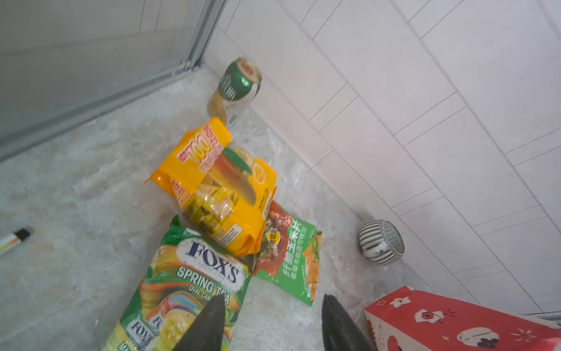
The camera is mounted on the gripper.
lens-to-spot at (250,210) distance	0.284 metres
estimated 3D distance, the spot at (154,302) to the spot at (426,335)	0.372 metres
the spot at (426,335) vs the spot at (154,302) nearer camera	the spot at (154,302)
